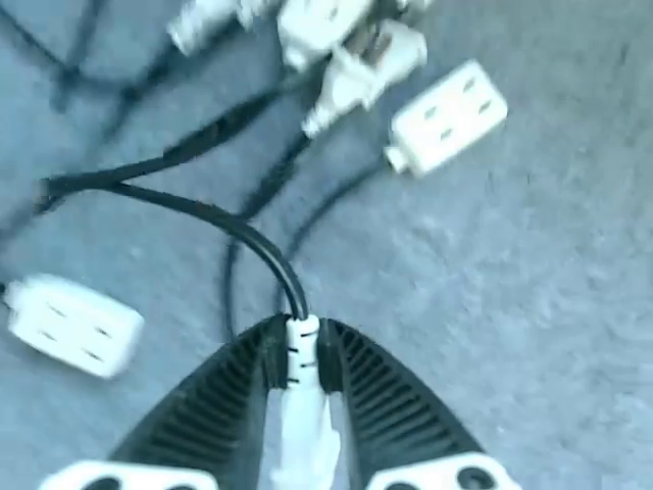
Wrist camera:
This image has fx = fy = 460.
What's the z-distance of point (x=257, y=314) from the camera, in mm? Approximately 236 millimeters.
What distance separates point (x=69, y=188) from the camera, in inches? Approximately 8.7 inches.
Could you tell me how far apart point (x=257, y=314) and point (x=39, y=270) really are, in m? Approximately 0.109 meters.
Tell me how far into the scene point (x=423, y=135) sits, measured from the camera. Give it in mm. Approximately 215 millimeters.
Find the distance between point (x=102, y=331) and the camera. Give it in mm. Approximately 216 millimeters.
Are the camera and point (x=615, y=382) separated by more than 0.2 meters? Yes.
